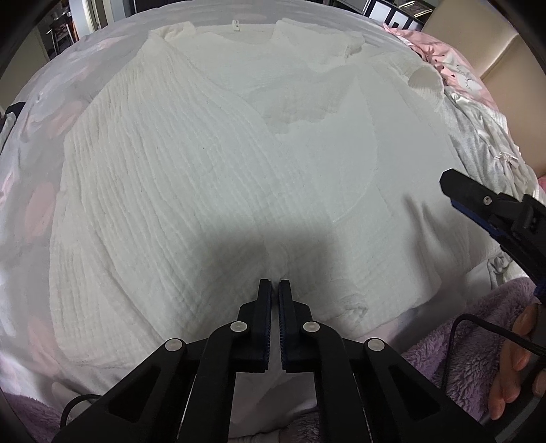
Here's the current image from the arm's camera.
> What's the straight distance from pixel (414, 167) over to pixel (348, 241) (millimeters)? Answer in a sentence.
As the crow flies, pixel (414, 167) to pixel (348, 241) is 154 mm.
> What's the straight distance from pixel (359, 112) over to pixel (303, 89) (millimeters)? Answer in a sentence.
As the crow flies, pixel (359, 112) to pixel (303, 89) is 81 mm.
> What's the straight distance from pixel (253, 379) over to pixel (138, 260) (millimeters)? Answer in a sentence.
As the crow flies, pixel (253, 379) to pixel (138, 260) is 133 mm.
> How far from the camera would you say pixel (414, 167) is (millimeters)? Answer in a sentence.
Pixel (414, 167) has a depth from the camera of 219 mm.
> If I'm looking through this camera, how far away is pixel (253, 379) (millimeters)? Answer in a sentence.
The image puts pixel (253, 379) at a depth of 134 mm.
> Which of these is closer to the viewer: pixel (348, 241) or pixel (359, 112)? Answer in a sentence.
Weighing pixel (348, 241) against pixel (359, 112) for camera distance, the nearer is pixel (348, 241).
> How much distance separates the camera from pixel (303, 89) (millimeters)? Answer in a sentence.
In this image, the depth of pixel (303, 89) is roughly 221 mm.
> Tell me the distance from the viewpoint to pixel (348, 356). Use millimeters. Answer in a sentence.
Pixel (348, 356) is at a depth of 59 mm.
